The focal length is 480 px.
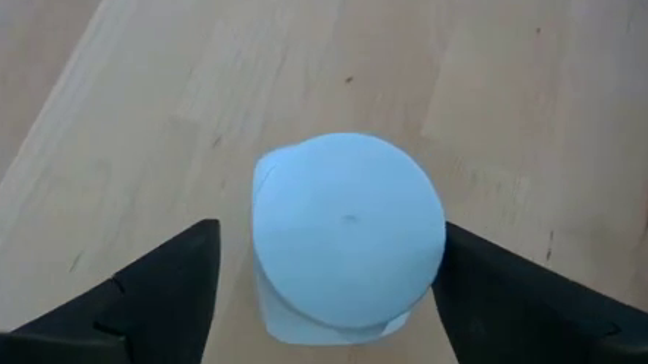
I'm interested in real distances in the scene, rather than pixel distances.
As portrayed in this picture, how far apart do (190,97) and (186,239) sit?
10.3cm

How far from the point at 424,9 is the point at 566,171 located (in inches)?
3.49

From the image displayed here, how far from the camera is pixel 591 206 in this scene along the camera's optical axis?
19.6 centimetres

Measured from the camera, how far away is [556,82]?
0.679ft

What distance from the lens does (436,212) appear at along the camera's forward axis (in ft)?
0.312

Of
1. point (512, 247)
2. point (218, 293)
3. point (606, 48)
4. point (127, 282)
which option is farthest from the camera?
point (606, 48)

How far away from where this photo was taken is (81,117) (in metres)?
0.173

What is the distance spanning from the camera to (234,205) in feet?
0.574

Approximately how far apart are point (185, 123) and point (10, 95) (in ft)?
0.225

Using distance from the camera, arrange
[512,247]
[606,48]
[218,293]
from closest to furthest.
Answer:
[218,293] → [512,247] → [606,48]

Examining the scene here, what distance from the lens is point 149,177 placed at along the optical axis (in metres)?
0.172

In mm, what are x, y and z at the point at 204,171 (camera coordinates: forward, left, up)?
(176, 46, 4)

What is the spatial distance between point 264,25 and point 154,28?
1.77 inches

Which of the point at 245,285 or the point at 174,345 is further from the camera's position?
the point at 245,285

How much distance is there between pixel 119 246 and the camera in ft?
0.542

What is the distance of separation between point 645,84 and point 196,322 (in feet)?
0.705

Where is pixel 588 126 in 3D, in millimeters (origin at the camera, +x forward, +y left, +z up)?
(204, -108, 23)

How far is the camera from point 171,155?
0.175 meters

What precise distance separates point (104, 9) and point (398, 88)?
0.125m

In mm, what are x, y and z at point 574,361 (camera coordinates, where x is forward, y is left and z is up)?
(64, -32, -23)

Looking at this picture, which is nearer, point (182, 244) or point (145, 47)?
point (182, 244)

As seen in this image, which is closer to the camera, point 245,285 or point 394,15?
point 245,285

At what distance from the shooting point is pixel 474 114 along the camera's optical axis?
0.649 feet
